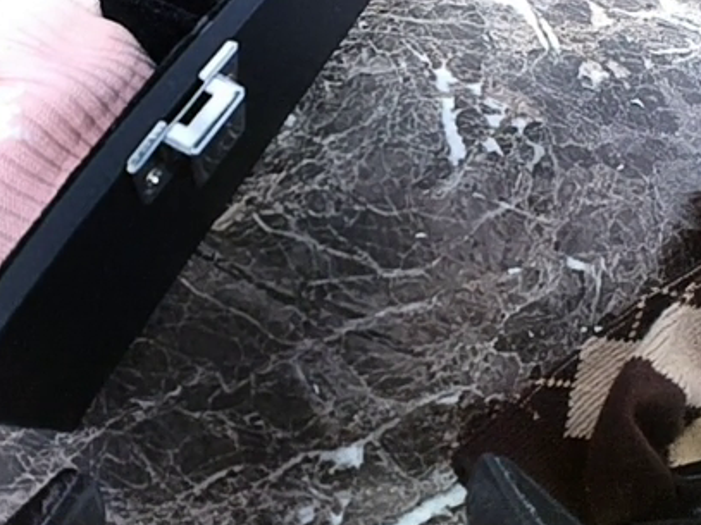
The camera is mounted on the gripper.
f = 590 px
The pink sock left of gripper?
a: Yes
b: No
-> a
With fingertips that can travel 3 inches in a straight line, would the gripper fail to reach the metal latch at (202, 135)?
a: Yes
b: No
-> b
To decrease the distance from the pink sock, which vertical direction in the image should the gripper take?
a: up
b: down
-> a
